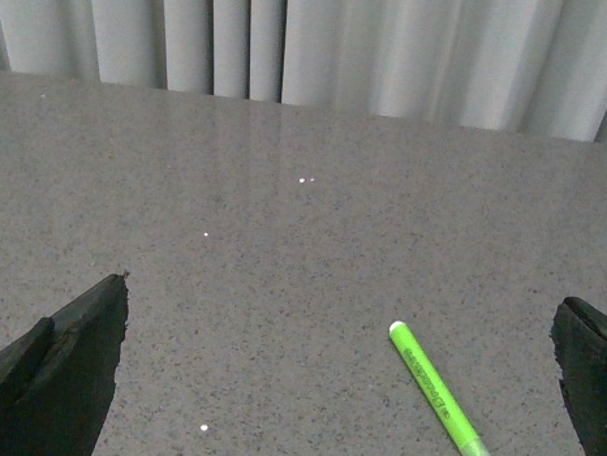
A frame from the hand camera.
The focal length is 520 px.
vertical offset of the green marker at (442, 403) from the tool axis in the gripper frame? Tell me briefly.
Target offset 8.5 in down.

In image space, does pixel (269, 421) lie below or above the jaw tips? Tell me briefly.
In the 2D image, pixel (269, 421) is below the jaw tips.

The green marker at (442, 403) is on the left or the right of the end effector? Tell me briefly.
The green marker at (442, 403)? right.

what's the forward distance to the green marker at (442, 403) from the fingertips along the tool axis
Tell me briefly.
5.5 in forward.

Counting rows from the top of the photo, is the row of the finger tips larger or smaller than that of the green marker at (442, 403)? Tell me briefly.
The row number is smaller for the finger tips.

